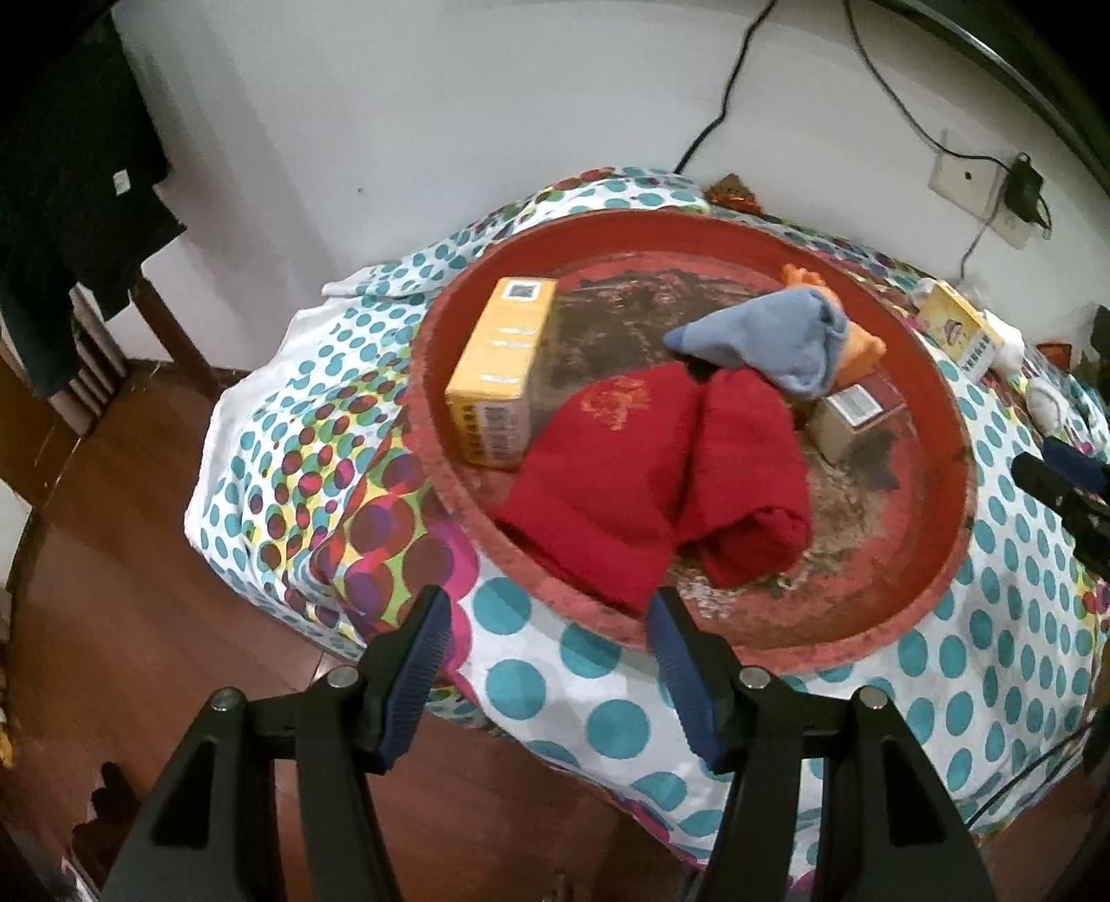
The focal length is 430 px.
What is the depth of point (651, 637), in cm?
11.3
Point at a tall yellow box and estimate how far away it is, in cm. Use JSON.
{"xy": [487, 389], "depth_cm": 16.0}
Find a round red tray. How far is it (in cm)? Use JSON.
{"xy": [633, 273], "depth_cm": 28.7}
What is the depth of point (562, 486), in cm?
16.8
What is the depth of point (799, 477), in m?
0.139
